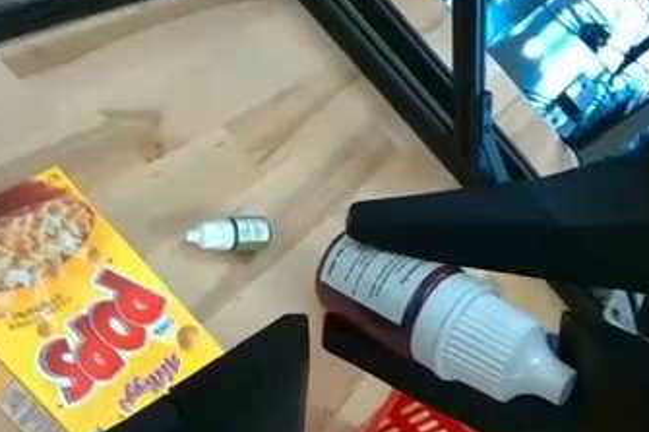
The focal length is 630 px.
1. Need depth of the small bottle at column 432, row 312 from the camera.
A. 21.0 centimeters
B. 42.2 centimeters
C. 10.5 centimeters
C. 10.5 centimeters
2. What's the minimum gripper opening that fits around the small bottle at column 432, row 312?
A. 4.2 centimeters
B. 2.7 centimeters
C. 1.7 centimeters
C. 1.7 centimeters
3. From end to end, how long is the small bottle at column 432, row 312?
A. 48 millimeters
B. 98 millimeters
A. 48 millimeters
